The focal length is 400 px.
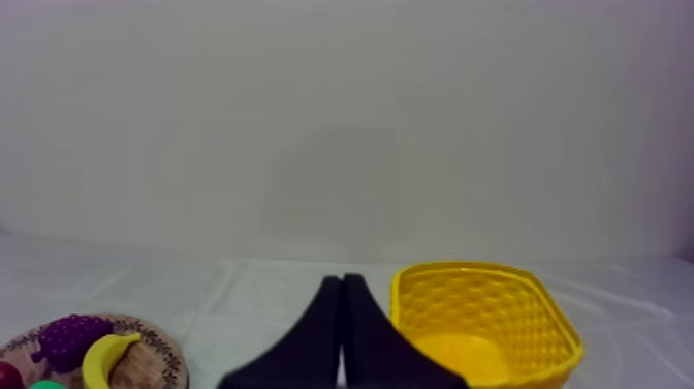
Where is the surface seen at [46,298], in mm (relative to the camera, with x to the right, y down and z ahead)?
(-522, 171, 508)

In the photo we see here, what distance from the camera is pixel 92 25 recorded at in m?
0.561

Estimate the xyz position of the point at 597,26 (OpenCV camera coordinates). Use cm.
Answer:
(41.9, -29.8, 56.7)

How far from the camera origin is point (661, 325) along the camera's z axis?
46.4 cm

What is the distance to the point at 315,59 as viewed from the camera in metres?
0.597

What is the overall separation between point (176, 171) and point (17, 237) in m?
0.526

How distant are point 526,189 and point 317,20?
451 mm

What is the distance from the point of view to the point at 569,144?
2.085ft

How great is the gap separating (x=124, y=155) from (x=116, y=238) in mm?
177

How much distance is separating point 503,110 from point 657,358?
1.494 feet

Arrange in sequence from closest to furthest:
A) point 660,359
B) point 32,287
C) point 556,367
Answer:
point 556,367
point 660,359
point 32,287

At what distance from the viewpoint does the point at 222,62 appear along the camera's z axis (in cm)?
59.5

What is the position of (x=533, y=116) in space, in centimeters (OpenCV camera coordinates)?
(29.6, -13.5, 62.3)

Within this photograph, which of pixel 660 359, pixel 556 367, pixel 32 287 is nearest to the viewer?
pixel 556 367

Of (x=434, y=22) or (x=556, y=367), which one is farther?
(x=434, y=22)

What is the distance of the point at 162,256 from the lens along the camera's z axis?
0.691 m

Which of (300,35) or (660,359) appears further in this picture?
(300,35)

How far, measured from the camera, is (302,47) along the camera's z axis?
1.936 feet

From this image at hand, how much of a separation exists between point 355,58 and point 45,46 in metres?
0.609

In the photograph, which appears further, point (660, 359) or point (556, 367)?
point (660, 359)

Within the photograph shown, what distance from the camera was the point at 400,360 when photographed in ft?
0.239

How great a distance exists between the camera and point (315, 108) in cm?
62.3

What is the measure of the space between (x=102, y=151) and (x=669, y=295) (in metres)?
1.066
